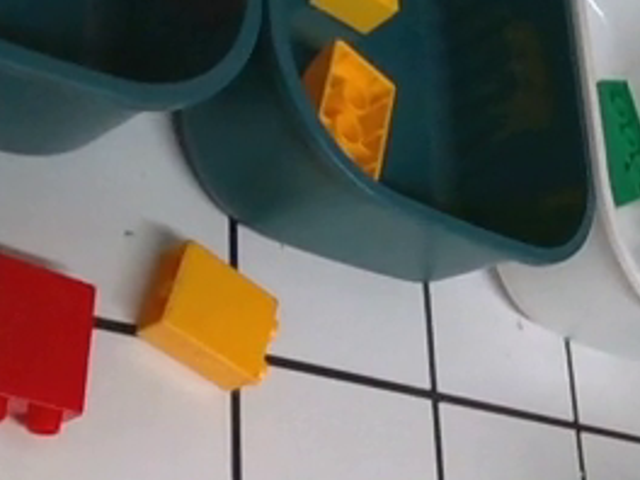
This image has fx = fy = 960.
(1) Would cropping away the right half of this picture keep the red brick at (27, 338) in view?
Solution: Yes
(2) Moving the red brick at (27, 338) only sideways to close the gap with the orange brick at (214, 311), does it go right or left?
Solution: Right
